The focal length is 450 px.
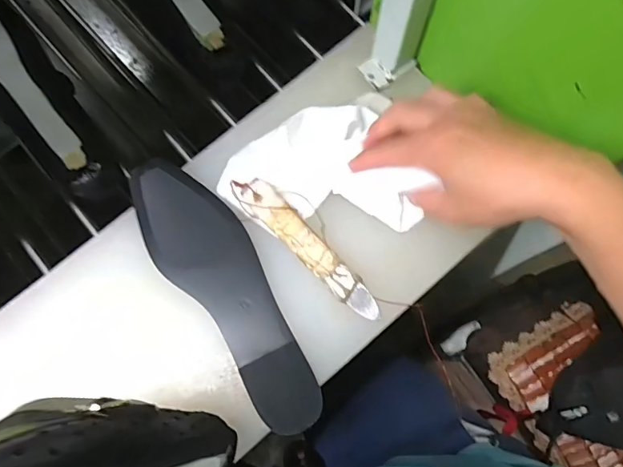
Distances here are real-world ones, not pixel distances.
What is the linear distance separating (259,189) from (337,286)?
115 millimetres

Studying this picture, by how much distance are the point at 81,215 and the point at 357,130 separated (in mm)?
302

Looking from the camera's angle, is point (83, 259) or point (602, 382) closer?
point (83, 259)

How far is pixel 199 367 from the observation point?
0.377m

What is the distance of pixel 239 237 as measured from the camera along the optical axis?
41.5 cm

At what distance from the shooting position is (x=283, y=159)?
42.9cm

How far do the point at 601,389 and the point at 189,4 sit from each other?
2.088ft

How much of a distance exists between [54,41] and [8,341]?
1.934 ft

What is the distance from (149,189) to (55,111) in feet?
0.461

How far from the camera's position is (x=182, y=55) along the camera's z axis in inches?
20.95

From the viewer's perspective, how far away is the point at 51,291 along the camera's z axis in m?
0.396

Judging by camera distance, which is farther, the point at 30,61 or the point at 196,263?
the point at 30,61

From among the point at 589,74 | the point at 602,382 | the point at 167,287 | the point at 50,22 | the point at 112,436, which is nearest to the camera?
the point at 112,436

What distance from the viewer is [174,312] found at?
391 mm

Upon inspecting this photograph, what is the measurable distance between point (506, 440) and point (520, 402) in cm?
8.7

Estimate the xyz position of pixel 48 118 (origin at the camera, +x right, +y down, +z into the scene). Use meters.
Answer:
(-0.265, -0.113, 0.461)

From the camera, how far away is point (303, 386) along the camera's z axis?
0.369 metres

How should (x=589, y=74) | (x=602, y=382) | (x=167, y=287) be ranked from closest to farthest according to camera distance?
(x=589, y=74) → (x=167, y=287) → (x=602, y=382)

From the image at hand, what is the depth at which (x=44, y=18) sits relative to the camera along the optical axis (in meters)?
0.799

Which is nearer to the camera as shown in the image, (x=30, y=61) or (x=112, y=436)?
(x=112, y=436)

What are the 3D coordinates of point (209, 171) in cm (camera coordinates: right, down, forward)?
(-9.8, -5.7, 43.7)

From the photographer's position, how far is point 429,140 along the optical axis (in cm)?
35.1

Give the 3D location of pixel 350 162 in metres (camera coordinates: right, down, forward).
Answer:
(0.035, -0.063, 0.428)
